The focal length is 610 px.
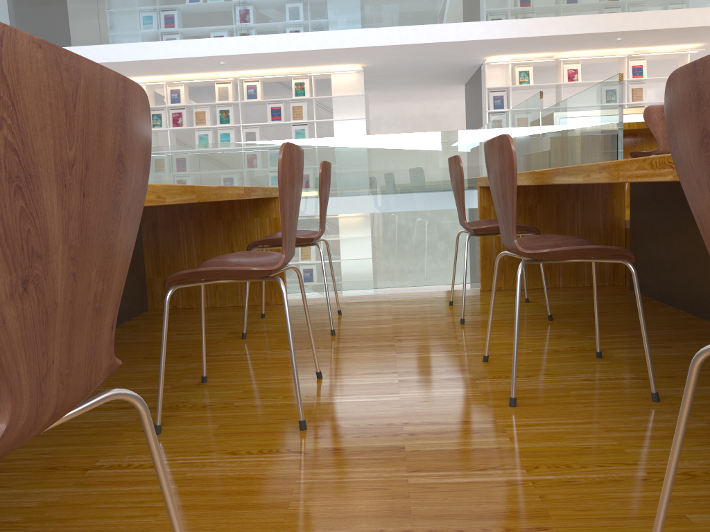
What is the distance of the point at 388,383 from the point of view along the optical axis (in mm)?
1813

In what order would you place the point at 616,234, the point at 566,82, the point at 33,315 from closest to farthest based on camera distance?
the point at 33,315
the point at 616,234
the point at 566,82

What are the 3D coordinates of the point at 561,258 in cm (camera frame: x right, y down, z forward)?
(53, -2, 158)

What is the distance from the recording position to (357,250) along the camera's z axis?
3300 mm

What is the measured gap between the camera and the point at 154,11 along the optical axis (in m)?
7.79

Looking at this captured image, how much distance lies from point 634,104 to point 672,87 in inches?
357

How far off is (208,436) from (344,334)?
3.39 feet

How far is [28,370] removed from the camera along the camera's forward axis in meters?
0.48

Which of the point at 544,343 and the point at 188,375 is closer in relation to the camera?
the point at 188,375

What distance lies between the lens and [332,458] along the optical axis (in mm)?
1323

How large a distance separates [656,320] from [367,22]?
6296mm

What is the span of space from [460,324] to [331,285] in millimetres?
974

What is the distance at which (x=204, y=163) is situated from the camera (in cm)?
321

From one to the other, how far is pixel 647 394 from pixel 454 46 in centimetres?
700

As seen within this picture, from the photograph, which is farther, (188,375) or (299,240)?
(299,240)

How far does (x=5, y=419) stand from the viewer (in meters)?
0.46

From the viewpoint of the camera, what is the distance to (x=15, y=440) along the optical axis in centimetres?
48

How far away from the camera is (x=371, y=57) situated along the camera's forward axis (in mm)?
8260

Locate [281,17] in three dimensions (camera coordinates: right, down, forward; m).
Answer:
(-0.92, -3.13, 7.74)

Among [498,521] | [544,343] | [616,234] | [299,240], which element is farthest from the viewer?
[616,234]

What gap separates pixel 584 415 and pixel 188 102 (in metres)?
8.73

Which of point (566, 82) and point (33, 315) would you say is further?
point (566, 82)

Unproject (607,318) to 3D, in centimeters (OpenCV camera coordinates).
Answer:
(102, 22, 250)
